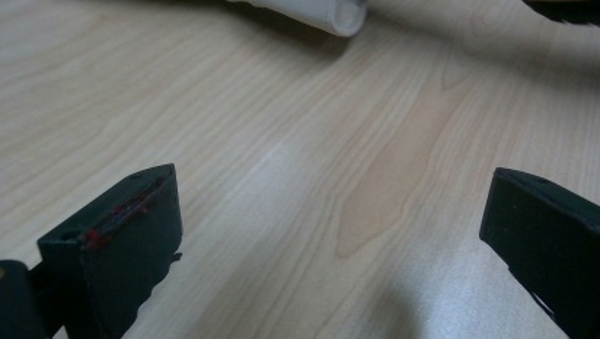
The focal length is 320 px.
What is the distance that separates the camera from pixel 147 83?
18.0 centimetres

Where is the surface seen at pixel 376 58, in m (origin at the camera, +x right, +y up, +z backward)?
(0.050, 0.073, -0.207)

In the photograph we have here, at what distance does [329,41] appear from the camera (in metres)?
0.217

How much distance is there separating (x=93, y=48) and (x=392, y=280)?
0.712 feet

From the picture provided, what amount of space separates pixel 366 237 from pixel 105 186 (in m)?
0.113

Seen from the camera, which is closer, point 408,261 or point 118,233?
point 118,233

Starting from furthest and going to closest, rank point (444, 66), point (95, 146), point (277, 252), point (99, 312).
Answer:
1. point (444, 66)
2. point (95, 146)
3. point (277, 252)
4. point (99, 312)

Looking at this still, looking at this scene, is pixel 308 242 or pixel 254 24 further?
pixel 254 24

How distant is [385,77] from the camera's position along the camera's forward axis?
0.639ft

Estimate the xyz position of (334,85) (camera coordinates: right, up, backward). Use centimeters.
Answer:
(2.0, 5.0, -18.8)

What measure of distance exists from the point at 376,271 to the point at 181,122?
0.385 ft

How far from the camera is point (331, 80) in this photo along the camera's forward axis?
190mm

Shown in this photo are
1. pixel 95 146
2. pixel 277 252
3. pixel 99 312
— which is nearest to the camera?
pixel 99 312

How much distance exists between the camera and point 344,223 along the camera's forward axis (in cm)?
13.2

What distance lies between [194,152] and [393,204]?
0.313 feet

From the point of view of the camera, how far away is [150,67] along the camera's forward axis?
18.8 cm

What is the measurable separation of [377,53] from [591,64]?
0.150m

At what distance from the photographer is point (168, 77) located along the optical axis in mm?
184

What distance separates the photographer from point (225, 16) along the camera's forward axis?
0.230m

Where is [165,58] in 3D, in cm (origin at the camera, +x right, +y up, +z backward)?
(-8.3, 6.8, -19.4)

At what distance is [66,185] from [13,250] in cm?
3.0

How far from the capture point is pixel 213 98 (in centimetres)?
17.5

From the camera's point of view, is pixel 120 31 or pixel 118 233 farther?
pixel 120 31
